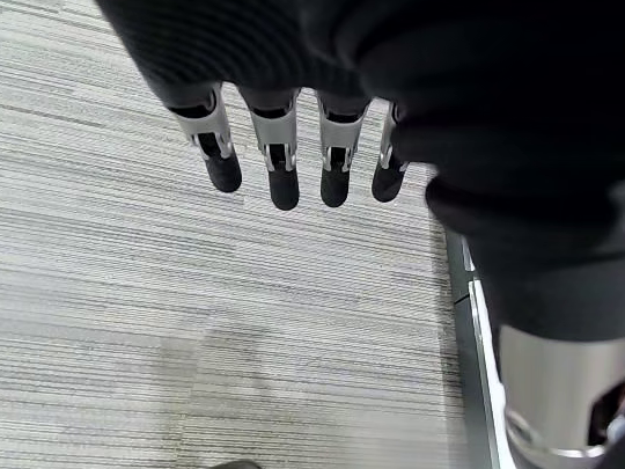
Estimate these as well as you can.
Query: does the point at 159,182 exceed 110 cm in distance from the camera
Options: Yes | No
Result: No
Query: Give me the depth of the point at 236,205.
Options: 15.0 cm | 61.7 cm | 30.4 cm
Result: 61.7 cm
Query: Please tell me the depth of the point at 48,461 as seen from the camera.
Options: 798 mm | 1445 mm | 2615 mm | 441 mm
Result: 441 mm
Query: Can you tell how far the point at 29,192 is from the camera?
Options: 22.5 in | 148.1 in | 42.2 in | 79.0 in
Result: 22.5 in
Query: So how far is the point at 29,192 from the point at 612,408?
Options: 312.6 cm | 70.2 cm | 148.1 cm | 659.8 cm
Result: 70.2 cm
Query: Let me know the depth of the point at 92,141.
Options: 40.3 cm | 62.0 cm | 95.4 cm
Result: 62.0 cm
